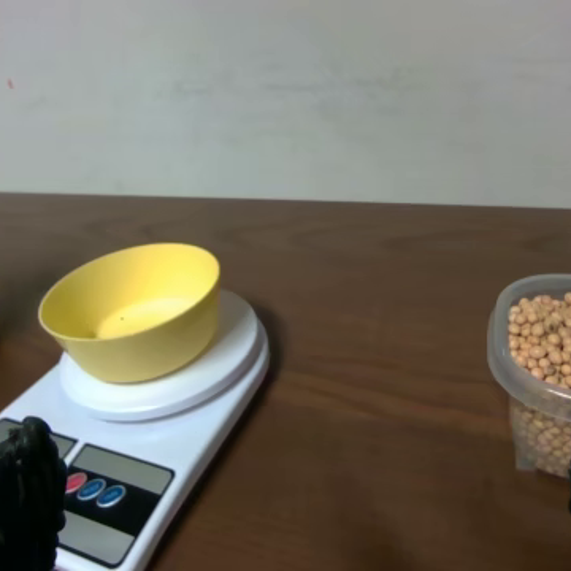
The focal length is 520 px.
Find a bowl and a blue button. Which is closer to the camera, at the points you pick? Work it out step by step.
Bowl: at (127, 314), depth ~ 37.9 cm
Blue button: at (113, 494), depth ~ 27.5 cm
Compare the depths: 27.5 < 37.9
Closer to the camera: blue button
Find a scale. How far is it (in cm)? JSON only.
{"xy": [138, 433], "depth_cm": 30.8}
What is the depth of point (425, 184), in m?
0.592
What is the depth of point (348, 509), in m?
0.275
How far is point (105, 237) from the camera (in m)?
0.628
